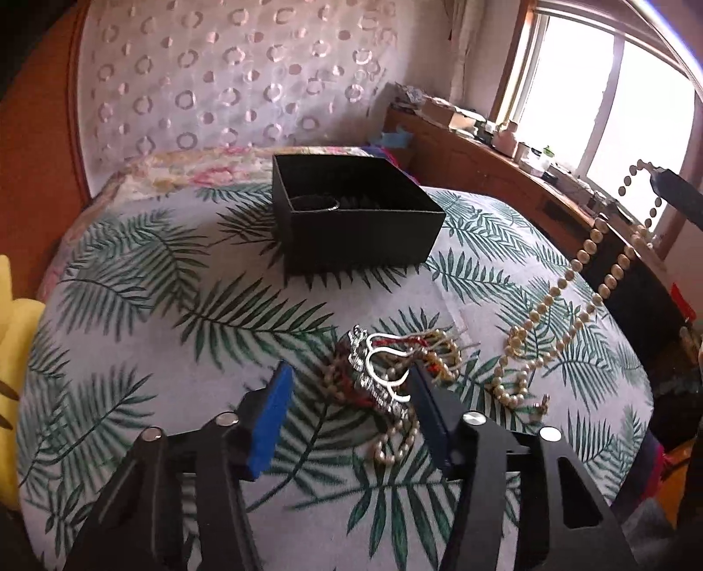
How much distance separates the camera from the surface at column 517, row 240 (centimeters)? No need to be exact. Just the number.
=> 34
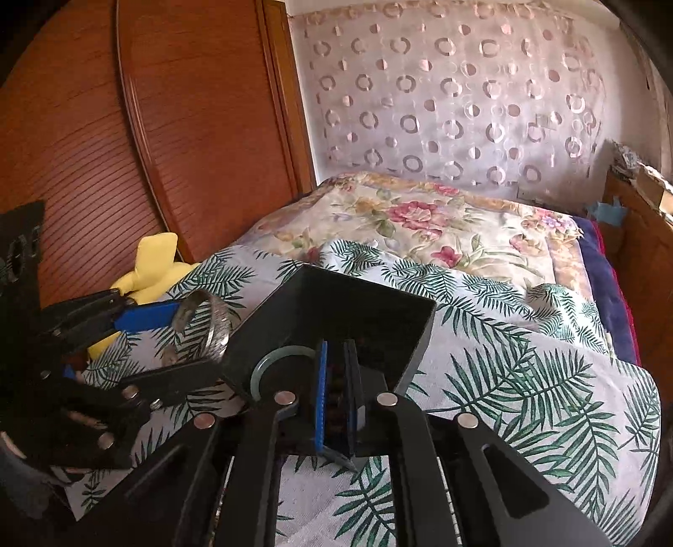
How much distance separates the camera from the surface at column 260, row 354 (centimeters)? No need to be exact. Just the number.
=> 21
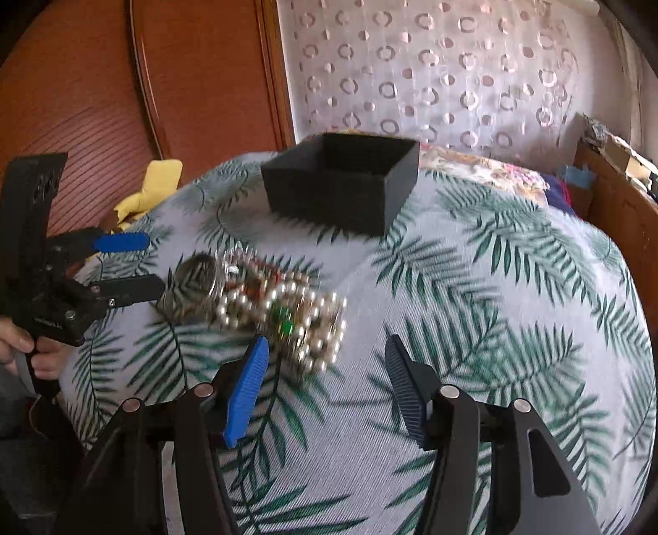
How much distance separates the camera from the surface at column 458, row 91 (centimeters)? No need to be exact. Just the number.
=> 140
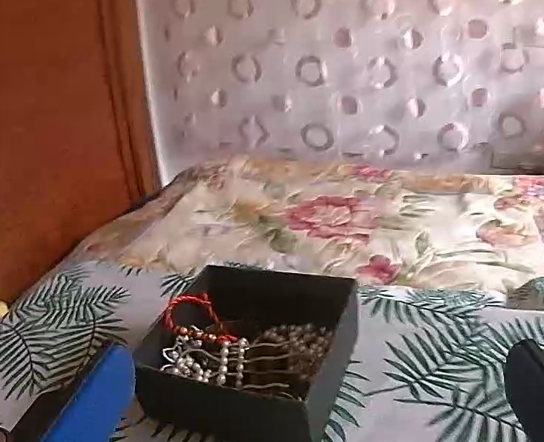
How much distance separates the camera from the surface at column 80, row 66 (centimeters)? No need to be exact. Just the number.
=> 119
